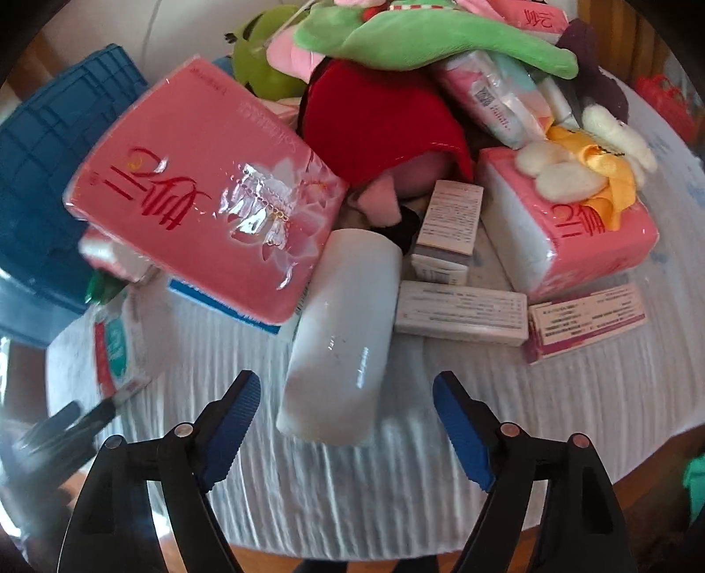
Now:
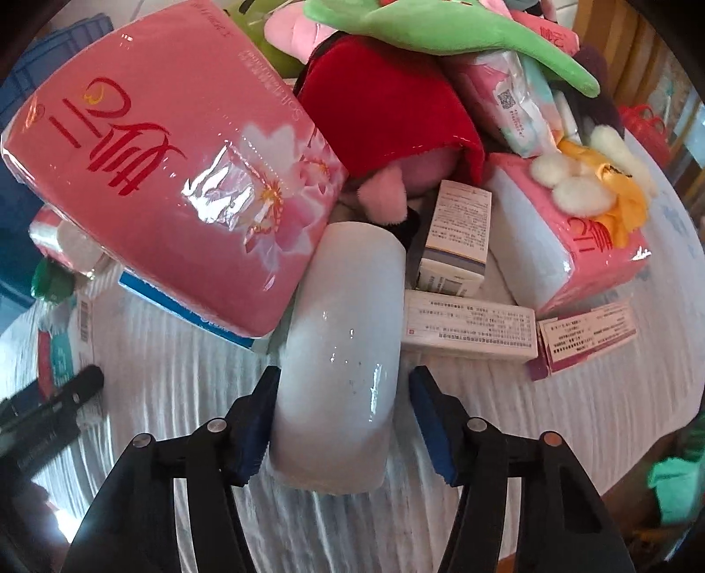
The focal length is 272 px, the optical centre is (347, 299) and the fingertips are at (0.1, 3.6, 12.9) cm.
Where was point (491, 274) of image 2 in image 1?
[490, 262]
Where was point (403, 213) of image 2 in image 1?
[397, 216]
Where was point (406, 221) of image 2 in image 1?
[401, 222]
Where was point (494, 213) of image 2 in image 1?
[488, 205]
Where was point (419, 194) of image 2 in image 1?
[420, 194]
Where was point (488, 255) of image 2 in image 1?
[482, 245]
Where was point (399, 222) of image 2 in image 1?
[395, 224]
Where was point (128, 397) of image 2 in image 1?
[177, 380]
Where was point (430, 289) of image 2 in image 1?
[426, 279]
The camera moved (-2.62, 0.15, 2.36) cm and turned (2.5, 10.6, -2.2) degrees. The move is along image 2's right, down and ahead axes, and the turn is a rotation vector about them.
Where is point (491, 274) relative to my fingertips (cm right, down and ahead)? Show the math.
Same point in image 1: (490, 262)
Lens distortion: large, but it mostly cancels out here
Corrected for the turn = (490, 262) rotated by (-2.5, -10.6, 2.2) degrees = (431, 280)
Parallax in x = 431 - 491 = -60 px
Pixels from centre = 431 - 347 = 84 px
Depth = (focal length * move right - pixels from centre * move ahead) / parallax = (272 * (-2.62) - 84 * 2.36) / (-60) = (-712.64 - 198.24) / (-60) = -910.88 / (-60) = 15.2 cm
Right of the camera ≈ 9.0 cm
Down from the camera ≈ -1.5 cm
From the fingertips = (right, down, depth) - fingertips = (9.0, -1.5, 15.2) - (0.1, 3.6, 12.9) = (8.9, -5.1, 2.3) cm
Would closing now pinch that exact spot? no
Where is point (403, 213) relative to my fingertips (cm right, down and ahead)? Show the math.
Same point in image 1: (397, 216)
Lens distortion: small
Corrected for the turn = (397, 216) rotated by (-2.5, -10.6, 2.2) degrees = (349, 231)
Parallax in x = 349 - 403 = -54 px
Pixels from centre = 349 - 347 = 2 px
Depth = (focal length * move right - pixels from centre * move ahead) / parallax = (272 * (-2.62) - 2 * 2.36) / (-54) = (-712.64 - 4.72) / (-54) = -717.36 / (-54) = 13.3 cm
Right of the camera ≈ 2.9 cm
Down from the camera ≈ -4.4 cm
From the fingertips = (right, down, depth) - fingertips = (2.9, -4.4, 13.3) - (0.1, 3.6, 12.9) = (2.8, -8.0, 0.4) cm
Would closing now pinch that exact spot? no
